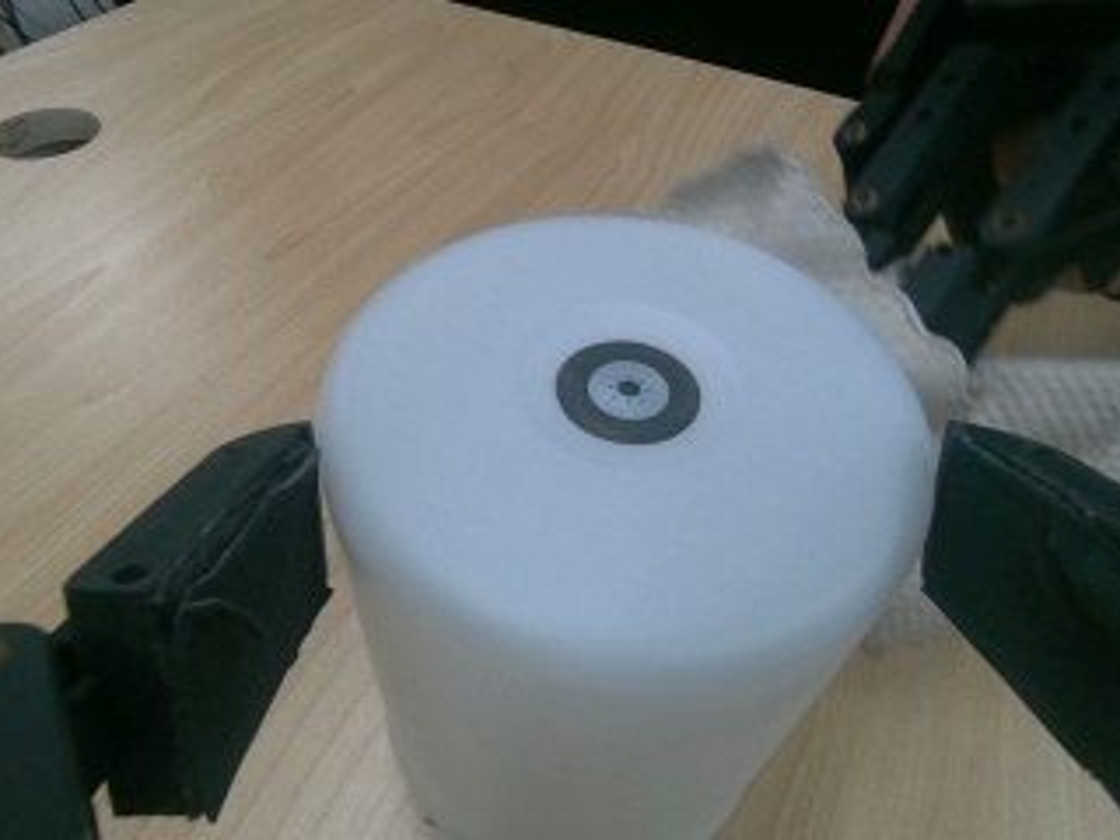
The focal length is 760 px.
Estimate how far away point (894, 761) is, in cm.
18.8
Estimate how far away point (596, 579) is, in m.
0.071
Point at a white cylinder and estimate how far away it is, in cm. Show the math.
Location: (621, 432)
Edges: (337, 528), (922, 528)
Size in pixels = 922 − 337 = 585 px
Physical size ≈ 6.1 cm
Distance = focal length × physical size ÷ size in pixels = 760 × 6.1 ÷ 585 = 7.9 cm
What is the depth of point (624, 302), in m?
0.095
